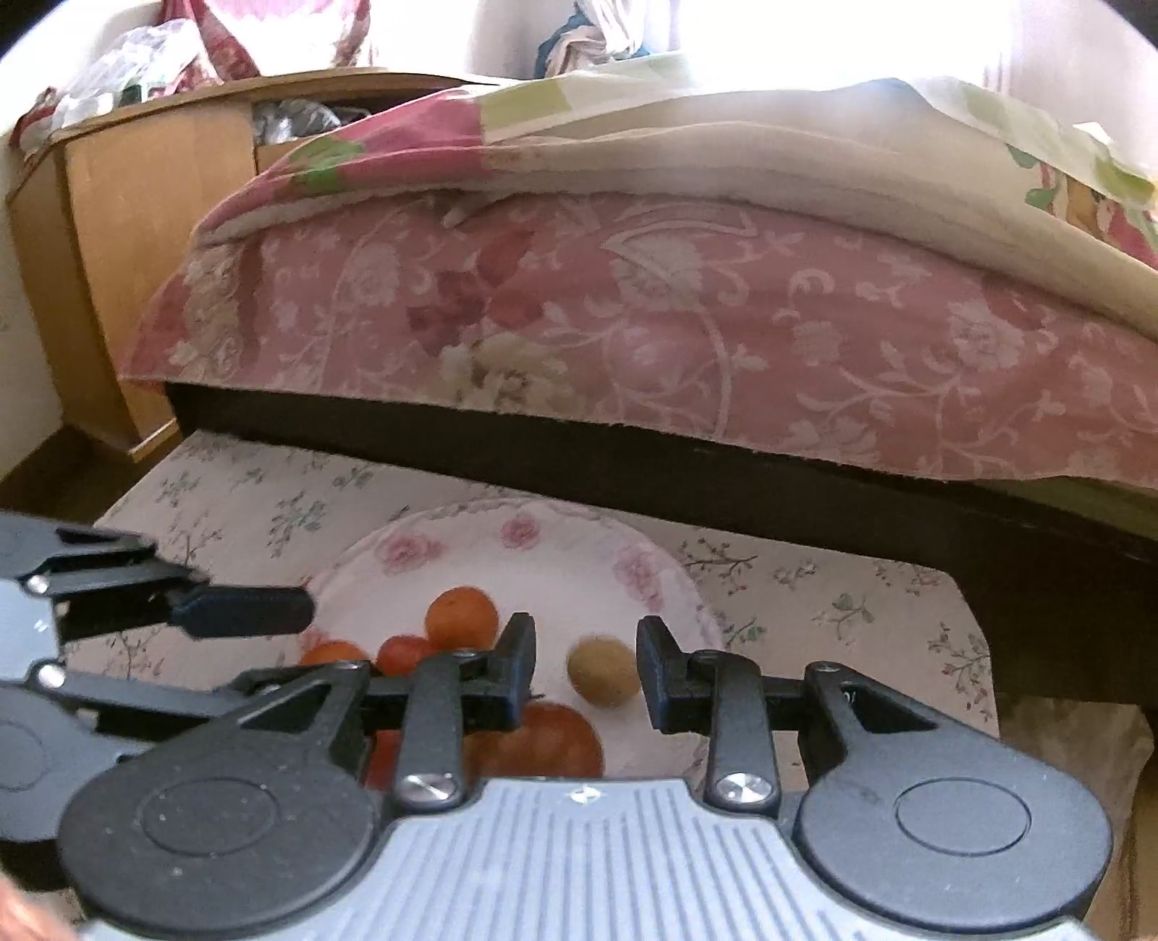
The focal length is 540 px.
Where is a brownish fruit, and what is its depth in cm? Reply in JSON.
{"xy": [601, 664], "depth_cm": 20.0}
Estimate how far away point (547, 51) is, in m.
1.96
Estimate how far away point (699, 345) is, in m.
0.24
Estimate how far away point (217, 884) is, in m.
0.03
